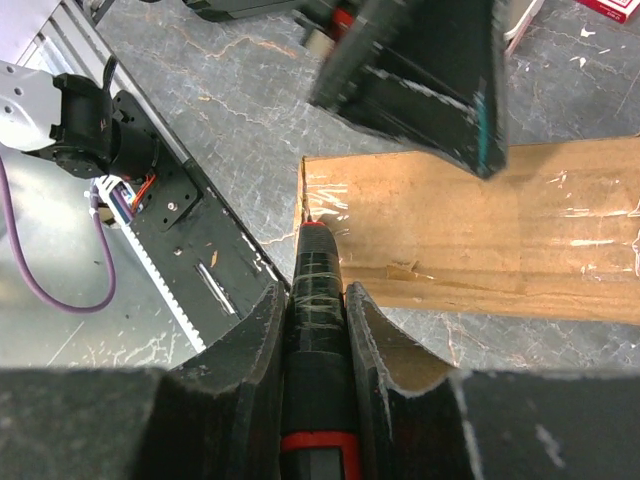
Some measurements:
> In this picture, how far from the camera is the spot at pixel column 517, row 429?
31 mm
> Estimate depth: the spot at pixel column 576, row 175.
185 mm
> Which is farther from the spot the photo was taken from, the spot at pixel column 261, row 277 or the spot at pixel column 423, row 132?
the spot at pixel column 261, row 277
